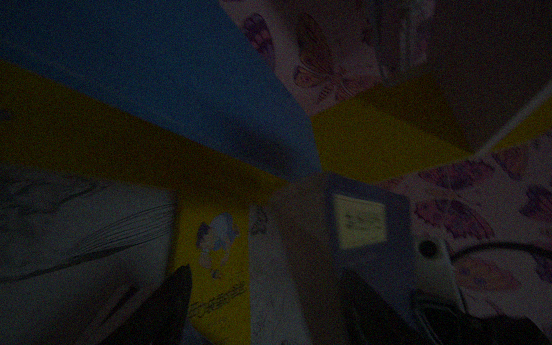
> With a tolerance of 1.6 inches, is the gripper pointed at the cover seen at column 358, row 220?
no
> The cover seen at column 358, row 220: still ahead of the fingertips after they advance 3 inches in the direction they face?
no
